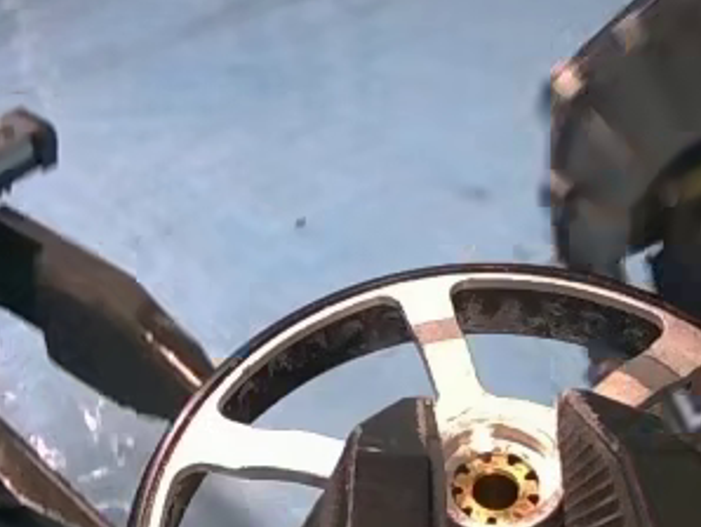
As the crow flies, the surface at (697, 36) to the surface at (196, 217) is 239 mm.
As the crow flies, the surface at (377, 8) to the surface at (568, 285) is 401 mm.
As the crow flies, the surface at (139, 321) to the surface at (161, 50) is 336 mm.
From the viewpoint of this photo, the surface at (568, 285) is 111 mm away.
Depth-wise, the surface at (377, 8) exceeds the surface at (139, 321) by 309 mm.
